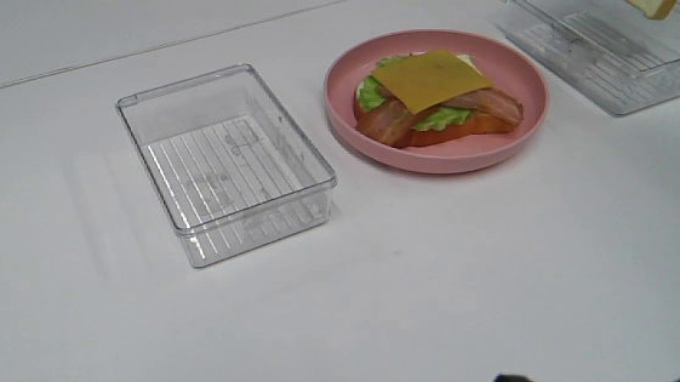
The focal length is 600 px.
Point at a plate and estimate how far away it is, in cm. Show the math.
Position in the image: (512, 72)
Endpoints: (326, 101), (547, 101)
Span in the image = 547 − 326 = 221 px
Real span ≈ 20.2 cm
Depth = focal length × real span / span in the image = 600 × 20.2 / 221 = 54.8 cm
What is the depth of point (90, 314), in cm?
44.3
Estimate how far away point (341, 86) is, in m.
0.60
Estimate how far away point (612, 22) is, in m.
0.66
